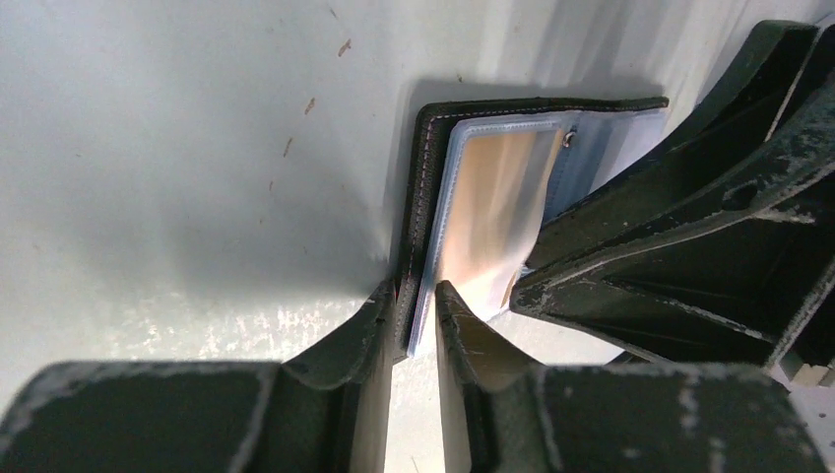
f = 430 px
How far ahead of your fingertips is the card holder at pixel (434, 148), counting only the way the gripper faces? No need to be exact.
2 centimeters.
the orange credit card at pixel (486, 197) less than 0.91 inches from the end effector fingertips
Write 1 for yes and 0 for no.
0
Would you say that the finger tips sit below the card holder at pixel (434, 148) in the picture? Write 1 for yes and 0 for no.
1.
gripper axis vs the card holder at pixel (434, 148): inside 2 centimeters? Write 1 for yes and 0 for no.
0
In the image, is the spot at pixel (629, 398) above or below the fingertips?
Below.
